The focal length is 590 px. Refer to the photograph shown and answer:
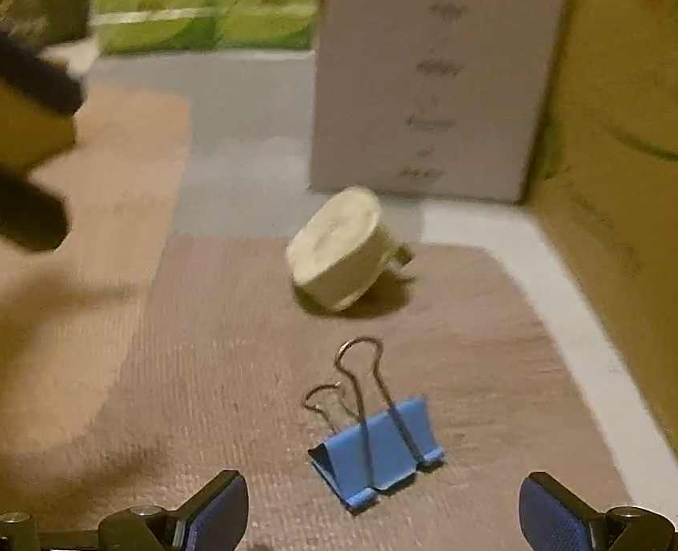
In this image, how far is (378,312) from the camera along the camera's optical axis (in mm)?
264

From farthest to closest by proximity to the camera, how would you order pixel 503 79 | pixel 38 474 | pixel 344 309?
1. pixel 503 79
2. pixel 344 309
3. pixel 38 474

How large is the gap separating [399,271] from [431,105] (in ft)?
0.334

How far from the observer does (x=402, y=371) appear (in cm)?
23.5

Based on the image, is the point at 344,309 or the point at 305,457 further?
the point at 344,309

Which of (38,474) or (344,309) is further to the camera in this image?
(344,309)

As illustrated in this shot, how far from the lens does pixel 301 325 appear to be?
25.3cm

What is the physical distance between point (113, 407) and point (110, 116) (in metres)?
0.307

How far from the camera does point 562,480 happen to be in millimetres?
194

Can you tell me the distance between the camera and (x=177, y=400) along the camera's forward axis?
21.5cm

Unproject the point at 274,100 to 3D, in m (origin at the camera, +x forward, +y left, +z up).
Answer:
(0.480, 0.054, 0.146)

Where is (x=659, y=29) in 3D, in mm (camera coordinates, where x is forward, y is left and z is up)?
(209, -130, 107)

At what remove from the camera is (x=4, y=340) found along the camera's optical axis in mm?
233

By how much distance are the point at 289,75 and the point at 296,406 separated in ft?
1.300

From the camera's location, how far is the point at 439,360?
0.794ft

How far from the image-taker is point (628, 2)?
23.0 cm

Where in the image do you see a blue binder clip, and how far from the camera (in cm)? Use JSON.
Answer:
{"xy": [376, 454], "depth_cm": 19.1}

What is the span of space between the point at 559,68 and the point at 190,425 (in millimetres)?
266
